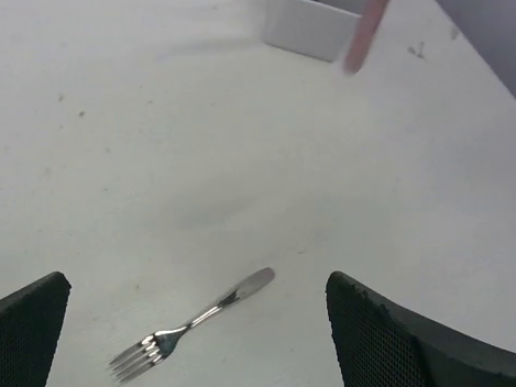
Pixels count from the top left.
- What's the camera depth reading for the handle located at (264, 276)?
1) 73.7 cm
2) 255.0 cm
3) 39.6 cm
4) 137.1 cm
- 3
- In gripper-forward terms, how far away is the white divided bin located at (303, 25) from the tips?
1) 40.8 cm
2) 61.1 cm
3) 27.2 cm
- 1
- how far the metal fork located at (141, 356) from gripper fingers
1) 34.6 cm
2) 14.0 cm
3) 8.9 cm
4) 22.1 cm
- 4
- Give the horizontal offset in the image from the fingertips to the handle located at (264, 276).
1) right: 5.4 cm
2) left: 5.4 cm
- 1
